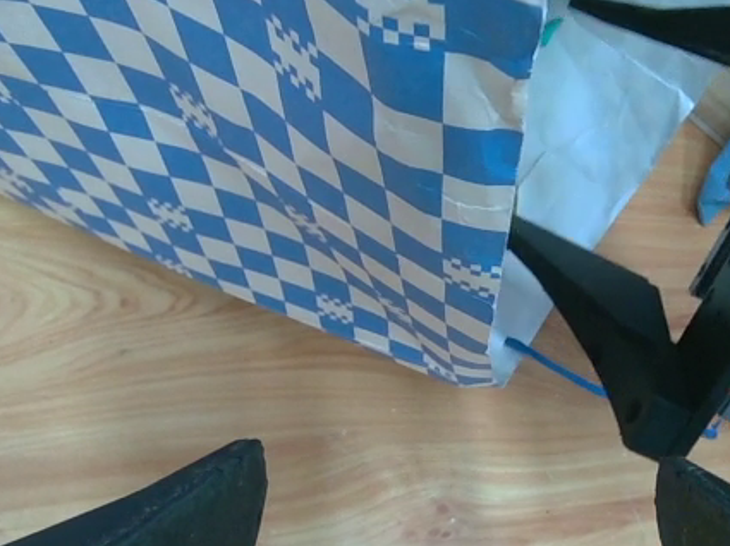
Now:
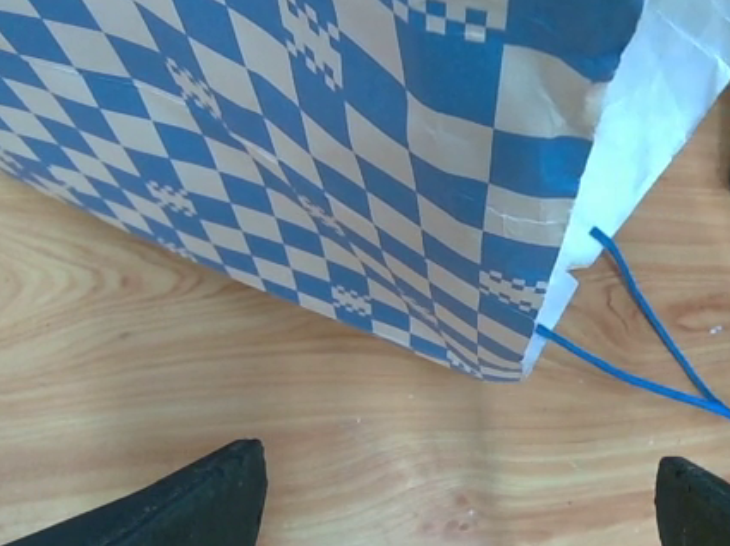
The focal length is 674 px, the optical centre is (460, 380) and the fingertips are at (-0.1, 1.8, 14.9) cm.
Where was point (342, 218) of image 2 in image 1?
[323, 223]
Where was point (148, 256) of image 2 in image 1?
[147, 279]
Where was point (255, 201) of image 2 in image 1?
[246, 215]
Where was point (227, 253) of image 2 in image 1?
[220, 266]
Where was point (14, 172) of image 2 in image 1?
[25, 197]
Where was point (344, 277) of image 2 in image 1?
[327, 285]
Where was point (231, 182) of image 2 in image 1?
[225, 198]
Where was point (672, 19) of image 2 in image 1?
[635, 57]
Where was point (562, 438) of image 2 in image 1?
[538, 450]
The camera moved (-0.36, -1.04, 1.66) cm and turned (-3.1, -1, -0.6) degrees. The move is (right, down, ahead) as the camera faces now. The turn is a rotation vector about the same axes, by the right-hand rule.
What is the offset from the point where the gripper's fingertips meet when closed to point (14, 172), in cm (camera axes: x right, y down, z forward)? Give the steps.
Match in image 1: (25, 197)
Lens distortion: small
Corrected for the turn = (25, 197) rotated by (3.1, 1, 0.6) degrees = (37, 155)
Shift in x = 37 - 14 = 23 px
Pixels from centre = 37 - 460 = -423 px
Depth = (focal length * move right - pixels from centre * move ahead) / shift = (674 * (-0.36) - (-423) * 1.66) / 23 = (-242.64 - (-702.18)) / 23 = 459.54 / 23 = 20.0 cm
Right of the camera ≈ -13.5 cm
Down from the camera ≈ -6.3 cm
From the fingertips = (right, down, depth) - fingertips = (-13.5, -6.3, 20.0) - (-0.1, 1.8, 14.9) = (-13.4, -8.1, 5.1) cm
Between the fingers? no
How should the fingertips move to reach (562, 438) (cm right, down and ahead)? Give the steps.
Match in image 1: (538, 450)
Lens distortion: small
Corrected for the turn = (538, 450) rotated by (3.1, 1, 0.6) degrees = (549, 414)
Shift in y = 414 - 438 = -24 px
Pixels from centre = 414 - 380 = 34 px
Depth = (focal length * move down - pixels from centre * move ahead) / shift = (674 * (-1.04) - 34 * 1.66) / (-24) = (-700.96 - 56.44) / (-24) = -757.4 / (-24) = 31.6 cm
Right of the camera = (x - centre x) * depth / focal length = (562 - 460) * 31.6 / 674 = 4.8 cm
Down from the camera = (y - centre y) * depth / focal length = (438 - 380) * 31.6 / 674 = 2.7 cm
From the fingertips = (right, down, depth) - fingertips = (4.8, 2.7, 31.6) - (-0.1, 1.8, 14.9) = (4.9, 0.9, 16.7) cm
Between the fingers? no
